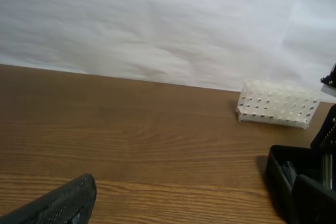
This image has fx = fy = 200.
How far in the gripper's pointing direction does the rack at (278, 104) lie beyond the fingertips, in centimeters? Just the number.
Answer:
37.6
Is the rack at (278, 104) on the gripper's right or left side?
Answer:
right
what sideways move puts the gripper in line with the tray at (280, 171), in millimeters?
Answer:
right by 124
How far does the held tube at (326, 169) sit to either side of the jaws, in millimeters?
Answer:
right by 199
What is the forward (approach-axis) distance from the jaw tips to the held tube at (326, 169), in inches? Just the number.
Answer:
7.2
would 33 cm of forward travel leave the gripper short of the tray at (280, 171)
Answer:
no
